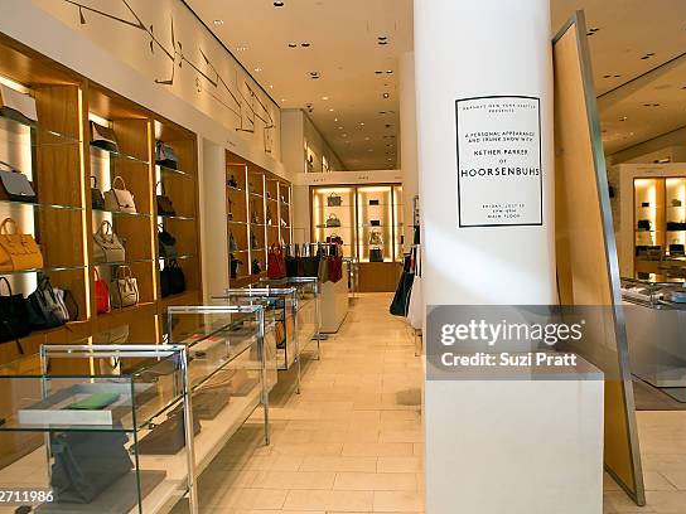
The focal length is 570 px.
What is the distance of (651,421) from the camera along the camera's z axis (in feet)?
13.3

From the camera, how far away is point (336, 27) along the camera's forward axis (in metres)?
8.37

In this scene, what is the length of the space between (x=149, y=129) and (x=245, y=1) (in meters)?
2.77

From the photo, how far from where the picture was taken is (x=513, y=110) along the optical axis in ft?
7.56

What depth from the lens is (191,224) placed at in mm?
6697

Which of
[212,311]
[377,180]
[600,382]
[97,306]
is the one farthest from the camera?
[377,180]

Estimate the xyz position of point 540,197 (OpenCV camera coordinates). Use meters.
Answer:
(0.82, -0.25, 2.36)

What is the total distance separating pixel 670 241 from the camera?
13.3 m

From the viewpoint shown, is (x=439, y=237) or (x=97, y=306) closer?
(x=439, y=237)

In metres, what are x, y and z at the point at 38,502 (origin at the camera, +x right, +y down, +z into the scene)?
(-1.06, 0.86, 2.03)

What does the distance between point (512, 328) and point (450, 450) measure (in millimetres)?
560

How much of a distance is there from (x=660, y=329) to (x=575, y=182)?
116 inches

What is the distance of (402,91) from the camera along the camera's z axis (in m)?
9.31

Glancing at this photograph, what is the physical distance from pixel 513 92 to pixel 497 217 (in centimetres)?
51

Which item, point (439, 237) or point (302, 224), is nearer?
point (439, 237)

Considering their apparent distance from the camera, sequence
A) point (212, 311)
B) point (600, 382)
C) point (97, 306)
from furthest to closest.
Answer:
point (97, 306) > point (212, 311) > point (600, 382)

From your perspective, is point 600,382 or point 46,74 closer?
point 600,382

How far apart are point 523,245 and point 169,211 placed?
15.5 ft

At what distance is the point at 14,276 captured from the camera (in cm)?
390

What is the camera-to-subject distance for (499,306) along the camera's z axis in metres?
2.36

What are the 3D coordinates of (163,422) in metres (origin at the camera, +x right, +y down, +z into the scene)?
(-0.69, 0.63, 2.21)

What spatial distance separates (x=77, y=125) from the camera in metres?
4.31

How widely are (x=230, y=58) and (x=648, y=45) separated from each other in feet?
22.9
